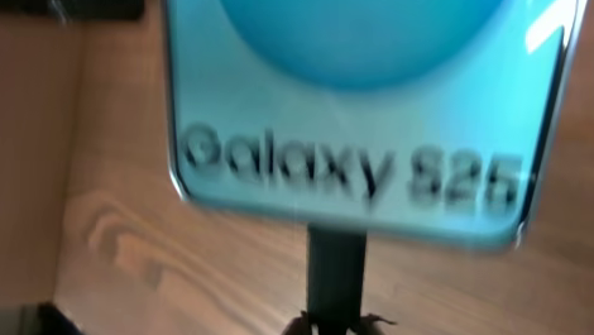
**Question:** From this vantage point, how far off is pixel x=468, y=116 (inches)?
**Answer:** 2.6 inches

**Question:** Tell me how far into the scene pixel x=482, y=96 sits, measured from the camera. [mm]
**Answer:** 65 millimetres

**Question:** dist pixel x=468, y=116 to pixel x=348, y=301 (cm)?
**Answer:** 4.6 centimetres

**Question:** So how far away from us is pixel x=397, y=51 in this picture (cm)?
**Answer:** 6.6 centimetres

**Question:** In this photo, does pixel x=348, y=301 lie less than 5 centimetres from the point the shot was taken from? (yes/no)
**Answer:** No

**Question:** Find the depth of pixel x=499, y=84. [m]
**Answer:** 0.063 metres

